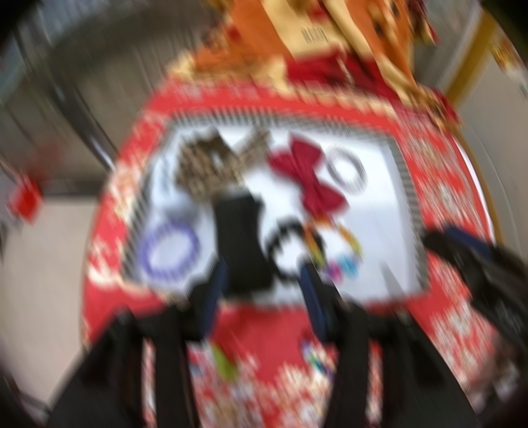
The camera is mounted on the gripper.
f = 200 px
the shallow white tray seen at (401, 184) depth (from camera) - 23 centimetres.
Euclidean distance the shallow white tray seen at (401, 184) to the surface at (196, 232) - 27 centimetres.
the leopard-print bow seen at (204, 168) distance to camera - 20 centimetres.
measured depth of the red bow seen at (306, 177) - 22 centimetres.
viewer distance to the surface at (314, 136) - 27 centimetres.
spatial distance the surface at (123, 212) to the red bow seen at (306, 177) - 23 centimetres.
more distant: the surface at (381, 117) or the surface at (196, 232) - The surface at (381, 117).
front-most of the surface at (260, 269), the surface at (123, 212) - The surface at (260, 269).
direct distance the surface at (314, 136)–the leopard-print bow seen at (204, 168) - 17 centimetres.
